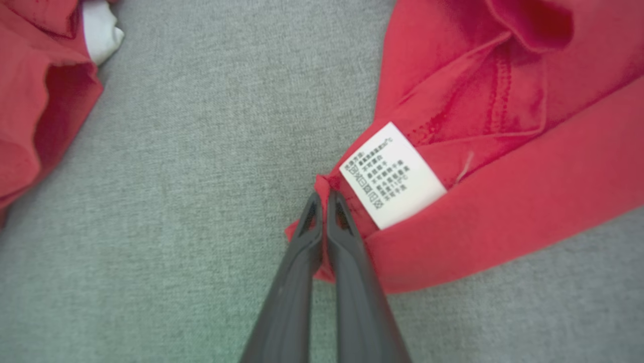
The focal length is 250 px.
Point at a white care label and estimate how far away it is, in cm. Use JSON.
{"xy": [394, 194], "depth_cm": 8.5}
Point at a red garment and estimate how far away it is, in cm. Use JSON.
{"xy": [510, 91], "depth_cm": 9.2}
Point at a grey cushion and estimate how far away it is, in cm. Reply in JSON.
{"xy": [144, 241], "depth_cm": 10.3}
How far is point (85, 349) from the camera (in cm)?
10.0
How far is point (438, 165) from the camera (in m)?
0.088
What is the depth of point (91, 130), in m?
0.116
